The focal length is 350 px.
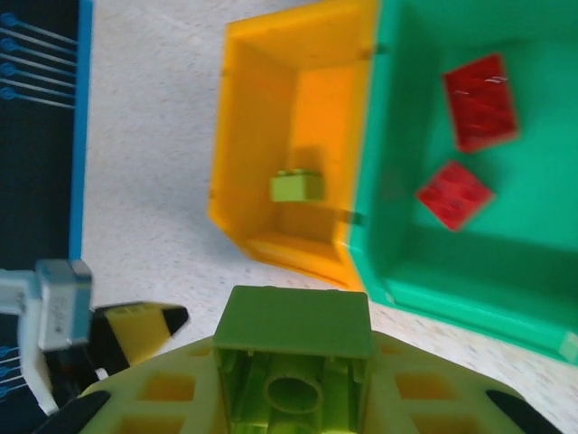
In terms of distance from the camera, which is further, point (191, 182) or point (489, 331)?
point (191, 182)

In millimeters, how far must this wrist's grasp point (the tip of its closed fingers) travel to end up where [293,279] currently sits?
227

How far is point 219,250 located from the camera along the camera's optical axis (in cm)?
38.0

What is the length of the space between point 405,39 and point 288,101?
13.2cm

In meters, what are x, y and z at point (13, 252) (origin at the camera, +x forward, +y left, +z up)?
(0.595, 0.470, -0.054)

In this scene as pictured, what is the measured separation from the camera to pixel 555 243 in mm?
198

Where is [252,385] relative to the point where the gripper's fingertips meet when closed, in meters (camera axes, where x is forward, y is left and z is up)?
(-0.024, 0.009, 0.002)

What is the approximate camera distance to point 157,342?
0.949ft

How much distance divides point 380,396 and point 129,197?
1.648 ft

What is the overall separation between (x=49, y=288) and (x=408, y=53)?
0.23 m

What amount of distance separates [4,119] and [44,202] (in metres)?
0.14

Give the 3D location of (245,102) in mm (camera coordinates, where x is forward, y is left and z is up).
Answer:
(267, 34, 89)

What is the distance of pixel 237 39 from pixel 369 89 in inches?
4.62

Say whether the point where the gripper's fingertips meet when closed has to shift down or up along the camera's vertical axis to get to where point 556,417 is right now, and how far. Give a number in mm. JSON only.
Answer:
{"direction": "down", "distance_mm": 79}

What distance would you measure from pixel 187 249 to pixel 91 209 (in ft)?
0.86

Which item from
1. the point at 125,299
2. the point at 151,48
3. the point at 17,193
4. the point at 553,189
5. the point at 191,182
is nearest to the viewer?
the point at 553,189

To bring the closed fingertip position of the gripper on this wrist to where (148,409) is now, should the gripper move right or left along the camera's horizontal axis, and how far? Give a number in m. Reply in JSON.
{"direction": "left", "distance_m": 0.025}

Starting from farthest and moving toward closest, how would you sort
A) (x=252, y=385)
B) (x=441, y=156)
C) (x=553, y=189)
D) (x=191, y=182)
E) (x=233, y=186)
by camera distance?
1. (x=191, y=182)
2. (x=233, y=186)
3. (x=441, y=156)
4. (x=553, y=189)
5. (x=252, y=385)

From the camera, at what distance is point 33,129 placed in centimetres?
58.9

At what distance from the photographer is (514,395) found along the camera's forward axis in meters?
0.06

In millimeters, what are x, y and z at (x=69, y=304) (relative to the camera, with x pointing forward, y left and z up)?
(189, 119, -45)

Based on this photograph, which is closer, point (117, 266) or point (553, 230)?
point (553, 230)

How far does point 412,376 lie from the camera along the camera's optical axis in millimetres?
69

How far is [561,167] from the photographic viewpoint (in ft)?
0.64

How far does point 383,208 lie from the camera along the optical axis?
20.0cm

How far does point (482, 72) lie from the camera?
0.655ft

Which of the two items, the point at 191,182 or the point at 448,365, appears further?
the point at 191,182
